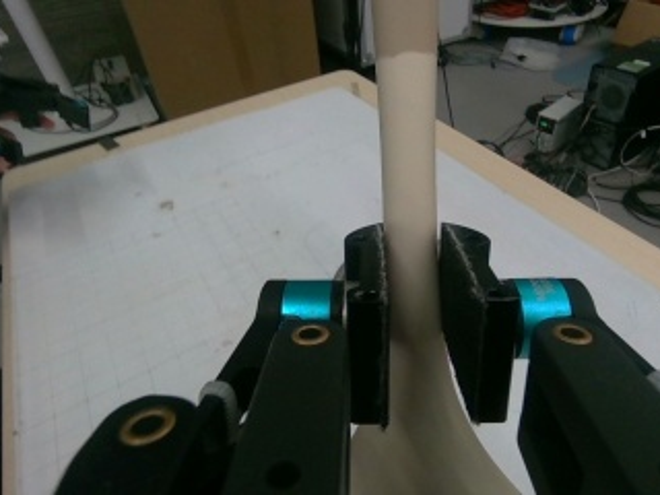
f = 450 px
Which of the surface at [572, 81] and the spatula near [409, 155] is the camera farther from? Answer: The surface at [572, 81], I'd say.
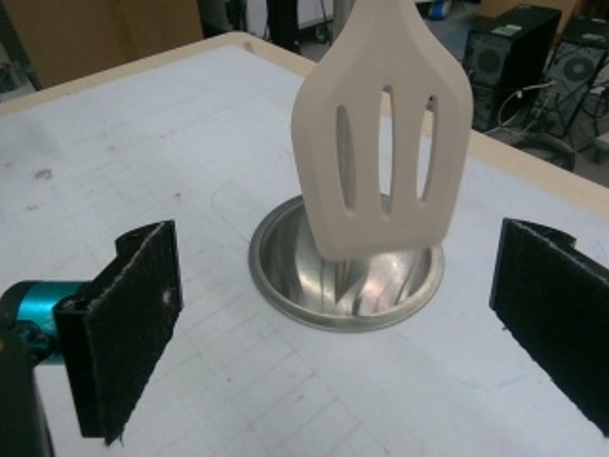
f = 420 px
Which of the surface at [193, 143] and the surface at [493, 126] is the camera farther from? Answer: The surface at [493, 126], I'd say.
